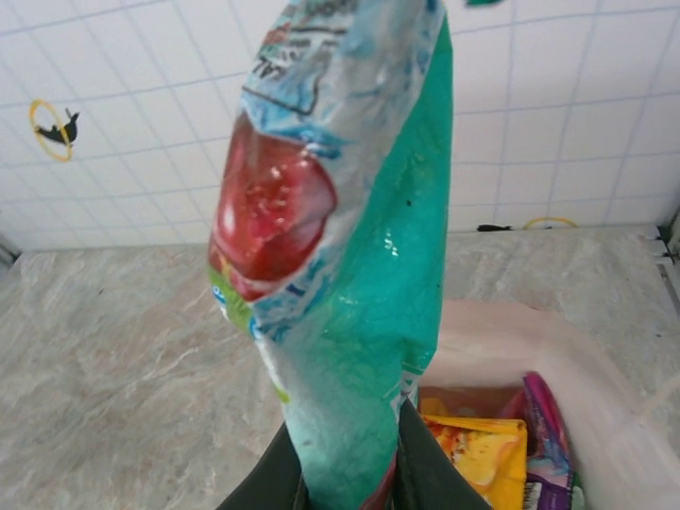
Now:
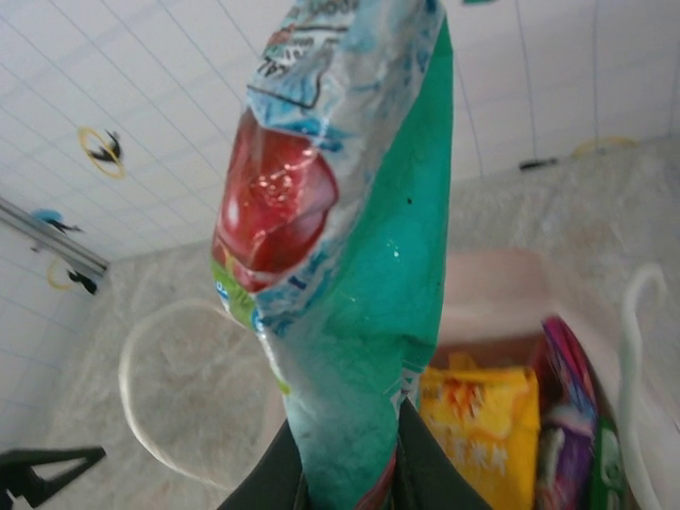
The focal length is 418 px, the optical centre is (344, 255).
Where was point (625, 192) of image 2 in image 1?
[569, 267]
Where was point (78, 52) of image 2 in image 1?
[59, 21]
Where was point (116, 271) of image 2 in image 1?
[29, 263]
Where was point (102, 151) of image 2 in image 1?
[53, 129]
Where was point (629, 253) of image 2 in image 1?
[570, 322]
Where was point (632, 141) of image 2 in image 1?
[575, 224]
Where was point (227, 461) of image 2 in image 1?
[145, 494]
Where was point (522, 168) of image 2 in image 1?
[481, 230]
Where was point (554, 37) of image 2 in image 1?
[532, 122]
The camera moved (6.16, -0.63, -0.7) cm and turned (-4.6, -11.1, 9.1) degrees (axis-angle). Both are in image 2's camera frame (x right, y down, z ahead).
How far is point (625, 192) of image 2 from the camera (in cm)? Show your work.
Match in image 1: (569, 267)
Lens distortion: small
With the camera's turn undone = (569, 267) rotated by (4.6, 11.1, -9.1) degrees = (684, 185)
Disparity in x = 684 - 625 = 59 px
Pixels from centre = 684 - 344 = 340 px
Depth = (focal length * move right - pixels from centre * move ahead) / disparity = (418 * 6.16 - 340 * (-0.7)) / 59 = (2574.88 - (-238)) / 59 = 2812.88 / 59 = 47.7 cm
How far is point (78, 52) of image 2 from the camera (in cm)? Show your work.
Match in image 1: (59, 21)
Lens distortion: small
With the camera's turn undone = (59, 21) rotated by (4.6, 11.1, -9.1) degrees = (124, 44)
Disparity in x = 124 - 78 = 46 px
Pixels from centre = 124 - 344 = -220 px
Depth = (focal length * move right - pixels from centre * move ahead) / disparity = (418 * 6.16 - (-220) * (-0.7)) / 46 = (2574.88 - 154) / 46 = 2420.88 / 46 = 52.6 cm
